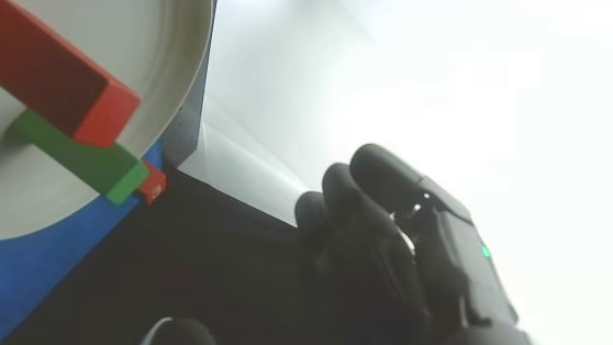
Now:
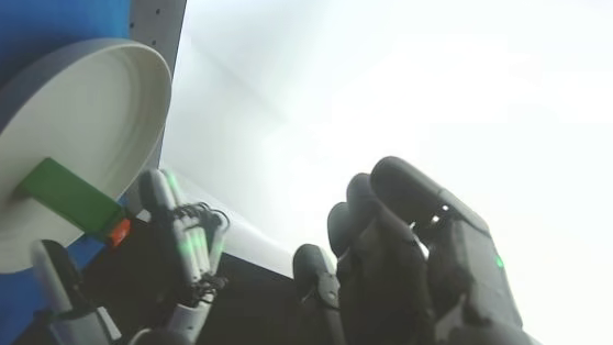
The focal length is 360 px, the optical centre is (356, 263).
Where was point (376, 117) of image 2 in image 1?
[482, 51]
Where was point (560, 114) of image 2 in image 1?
out of view
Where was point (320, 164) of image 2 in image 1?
[394, 113]
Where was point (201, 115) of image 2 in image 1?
[251, 43]
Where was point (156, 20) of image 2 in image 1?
out of view
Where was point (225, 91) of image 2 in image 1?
[283, 9]
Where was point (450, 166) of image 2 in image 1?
[574, 127]
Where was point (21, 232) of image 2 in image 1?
[25, 186]
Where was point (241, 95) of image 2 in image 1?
[302, 14]
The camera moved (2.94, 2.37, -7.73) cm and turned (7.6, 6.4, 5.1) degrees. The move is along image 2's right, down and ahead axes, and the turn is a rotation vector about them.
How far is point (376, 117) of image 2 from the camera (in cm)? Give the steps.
Same point in image 1: (482, 51)
Lens distortion: small
Without the rotation = (482, 51) rotated by (-7.6, -6.4, -5.1) degrees = (416, 108)
Parallax in x = 416 - 376 = 40 px
Pixels from centre = 416 - 356 = 60 px
Depth = (focal length * move right - pixels from centre * move ahead) / parallax = (360 * 2.94 - 60 * (-7.73)) / 40 = (1058.4 - (-463.8)) / 40 = 1522.2 / 40 = 38.1 cm
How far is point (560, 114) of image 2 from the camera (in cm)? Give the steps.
Same point in image 1: out of view, so can't triangulate
Estimated depth ≈ 33.6 cm
